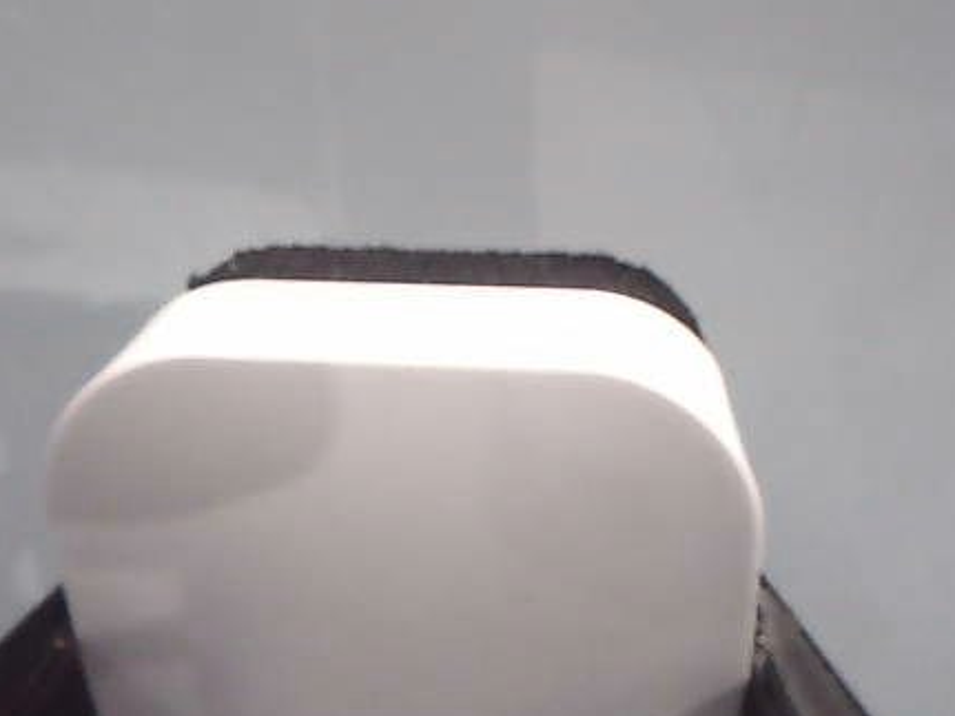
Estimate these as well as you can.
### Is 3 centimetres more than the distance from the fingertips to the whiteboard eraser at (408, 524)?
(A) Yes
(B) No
A

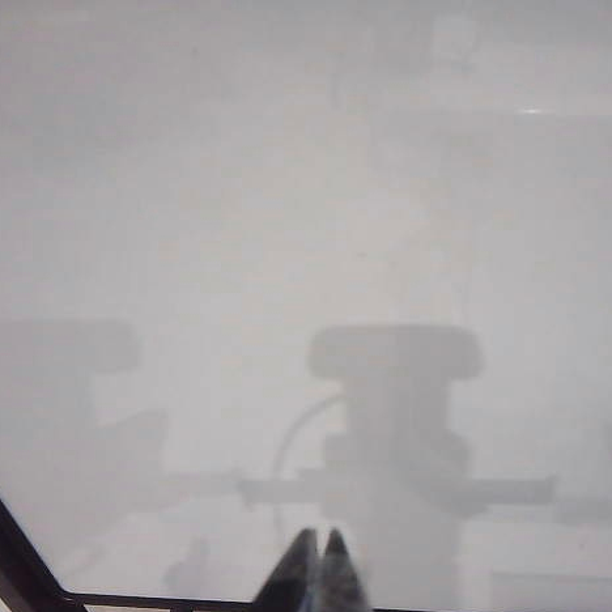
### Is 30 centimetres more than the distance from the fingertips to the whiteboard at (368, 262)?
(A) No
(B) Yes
B

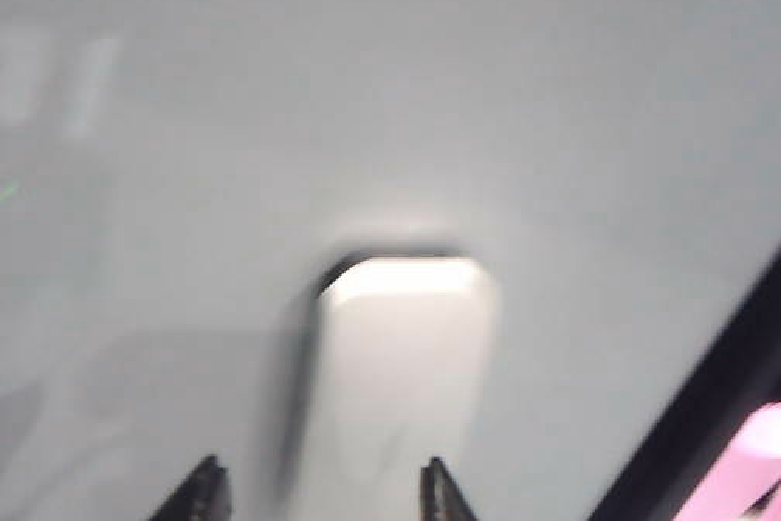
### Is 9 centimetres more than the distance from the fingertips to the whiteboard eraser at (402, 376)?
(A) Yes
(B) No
B

